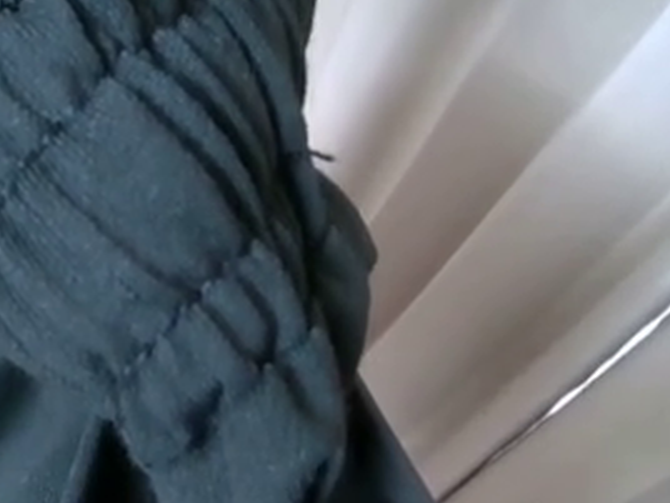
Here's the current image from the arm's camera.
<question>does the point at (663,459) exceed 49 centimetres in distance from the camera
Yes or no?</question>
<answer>Yes</answer>
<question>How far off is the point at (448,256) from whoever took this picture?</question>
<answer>The depth is 107.3 centimetres.</answer>
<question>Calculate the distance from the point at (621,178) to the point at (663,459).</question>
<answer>28.3 centimetres</answer>
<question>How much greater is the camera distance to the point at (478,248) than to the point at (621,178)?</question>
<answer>15.4 centimetres.</answer>
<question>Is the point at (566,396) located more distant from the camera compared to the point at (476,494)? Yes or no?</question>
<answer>No</answer>
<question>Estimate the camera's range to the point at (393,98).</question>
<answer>Depth: 107.3 centimetres.</answer>
